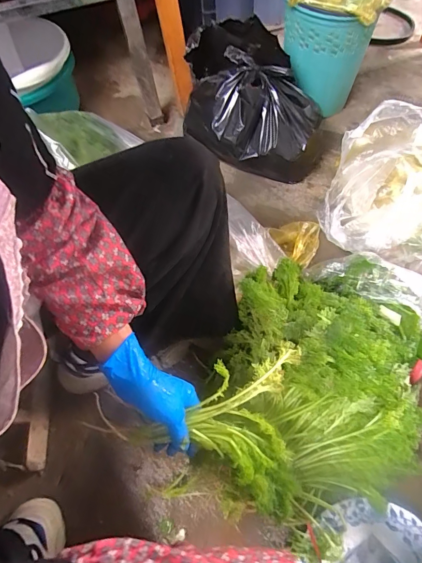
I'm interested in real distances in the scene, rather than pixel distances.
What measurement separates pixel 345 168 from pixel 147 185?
1.564 feet

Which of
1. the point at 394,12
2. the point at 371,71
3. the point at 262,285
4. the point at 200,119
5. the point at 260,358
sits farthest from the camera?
the point at 394,12

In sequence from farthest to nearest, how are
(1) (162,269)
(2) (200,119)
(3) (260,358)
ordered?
1. (2) (200,119)
2. (3) (260,358)
3. (1) (162,269)

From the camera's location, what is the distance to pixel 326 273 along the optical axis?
2.279ft

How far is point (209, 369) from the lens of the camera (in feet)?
2.30

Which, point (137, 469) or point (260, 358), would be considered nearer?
point (260, 358)

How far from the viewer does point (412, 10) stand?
127.5 centimetres

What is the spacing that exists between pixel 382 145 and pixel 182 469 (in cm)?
73.6

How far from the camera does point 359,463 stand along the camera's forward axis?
562 mm

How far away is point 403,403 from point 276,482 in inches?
8.55

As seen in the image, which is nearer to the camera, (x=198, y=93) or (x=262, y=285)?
(x=262, y=285)

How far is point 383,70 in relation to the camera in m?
1.12

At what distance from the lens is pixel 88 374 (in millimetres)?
658

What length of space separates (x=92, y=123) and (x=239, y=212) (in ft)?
1.27

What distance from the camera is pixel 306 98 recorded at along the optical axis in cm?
86.4

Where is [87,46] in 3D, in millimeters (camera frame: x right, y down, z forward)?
(-419, -806, 1247)

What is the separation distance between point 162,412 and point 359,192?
617 millimetres

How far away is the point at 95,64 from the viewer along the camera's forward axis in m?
1.24

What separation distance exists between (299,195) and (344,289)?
355 millimetres

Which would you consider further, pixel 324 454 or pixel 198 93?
pixel 198 93

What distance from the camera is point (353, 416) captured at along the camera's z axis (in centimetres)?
56.1

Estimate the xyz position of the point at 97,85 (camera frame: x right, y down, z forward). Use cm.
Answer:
(-38.5, -67.2, 124.7)

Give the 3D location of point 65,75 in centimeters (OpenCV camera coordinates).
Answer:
(-39.9, -57.2, 101.5)
